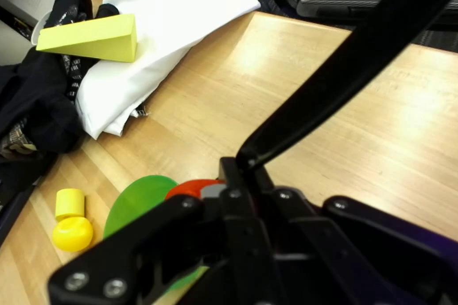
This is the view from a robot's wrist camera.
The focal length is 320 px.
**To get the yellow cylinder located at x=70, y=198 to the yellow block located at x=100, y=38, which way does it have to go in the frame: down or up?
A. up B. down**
A

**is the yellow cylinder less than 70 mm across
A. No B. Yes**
B

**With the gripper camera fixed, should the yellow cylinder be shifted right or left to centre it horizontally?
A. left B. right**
B

